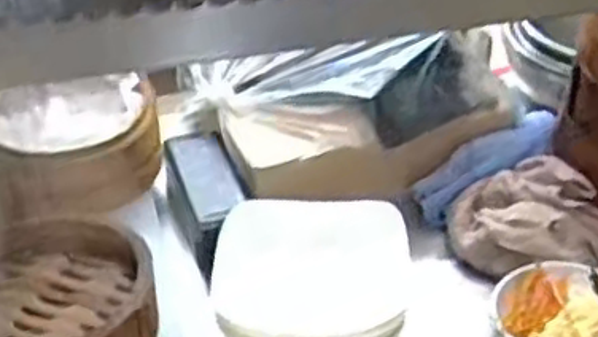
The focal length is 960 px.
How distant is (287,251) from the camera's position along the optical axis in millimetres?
775

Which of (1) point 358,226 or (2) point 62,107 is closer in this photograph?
(1) point 358,226

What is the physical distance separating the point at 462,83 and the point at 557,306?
8.57 inches

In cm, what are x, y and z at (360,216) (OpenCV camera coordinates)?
(4.9, 3.9, 76.9)

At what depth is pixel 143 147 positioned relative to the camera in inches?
32.60

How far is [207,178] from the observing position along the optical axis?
0.841 meters

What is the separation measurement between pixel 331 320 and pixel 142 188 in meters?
0.199

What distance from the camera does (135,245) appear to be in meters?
0.713

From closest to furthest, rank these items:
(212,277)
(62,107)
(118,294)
(118,294), (212,277), (62,107)

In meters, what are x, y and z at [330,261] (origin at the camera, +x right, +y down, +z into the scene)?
(0.025, 0.075, 0.778)

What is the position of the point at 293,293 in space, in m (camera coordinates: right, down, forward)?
(-0.004, 0.101, 0.780)

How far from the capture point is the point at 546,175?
2.678 ft

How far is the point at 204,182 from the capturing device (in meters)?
0.838

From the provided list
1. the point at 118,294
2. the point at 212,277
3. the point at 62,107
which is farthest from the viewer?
the point at 62,107

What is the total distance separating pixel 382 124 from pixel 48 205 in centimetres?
28.3

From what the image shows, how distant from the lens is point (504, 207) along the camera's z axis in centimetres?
82.5

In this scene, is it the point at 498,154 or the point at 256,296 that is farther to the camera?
the point at 498,154

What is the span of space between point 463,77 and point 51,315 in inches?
16.02

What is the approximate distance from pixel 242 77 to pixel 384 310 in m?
0.248

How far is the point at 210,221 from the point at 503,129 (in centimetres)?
28.7

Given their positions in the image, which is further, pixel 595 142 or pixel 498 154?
pixel 498 154

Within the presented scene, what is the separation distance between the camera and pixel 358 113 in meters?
0.822

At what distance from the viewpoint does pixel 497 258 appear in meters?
0.803
